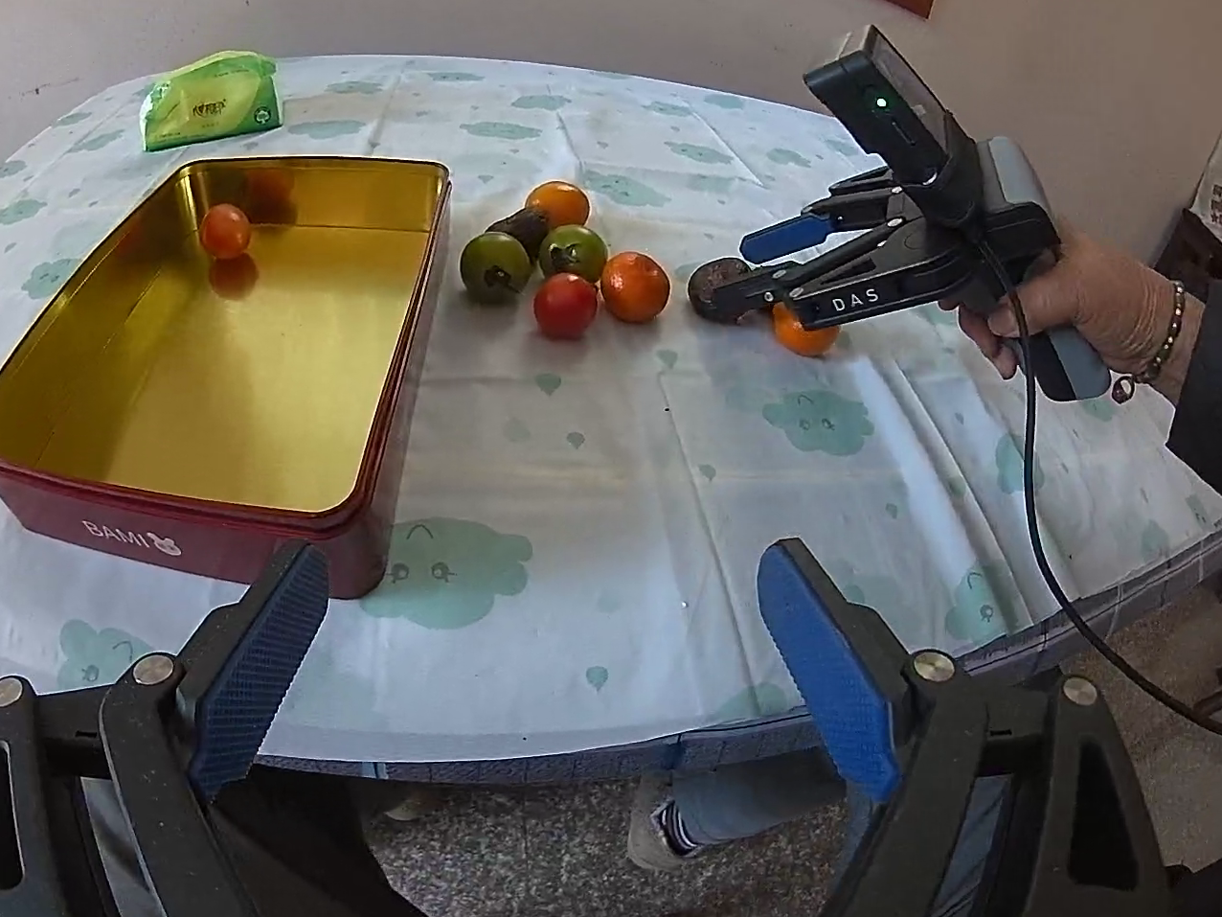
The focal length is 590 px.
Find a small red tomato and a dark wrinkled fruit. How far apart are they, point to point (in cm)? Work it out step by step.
Small red tomato: at (566, 300), depth ≈ 28.1 cm
Dark wrinkled fruit: at (715, 274), depth ≈ 31.8 cm
Gap in the image plane ≈ 8.8 cm
Depth gap = 31.8 - 28.1 = 3.7 cm
Distance = √(gap in the image plane² + depth gap²) = √(8.8² + 3.7²) = 9.5 cm
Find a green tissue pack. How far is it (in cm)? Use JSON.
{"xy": [220, 97], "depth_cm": 42.4}
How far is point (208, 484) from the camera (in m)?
0.207
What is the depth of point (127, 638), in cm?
15.6
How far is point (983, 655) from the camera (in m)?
0.186
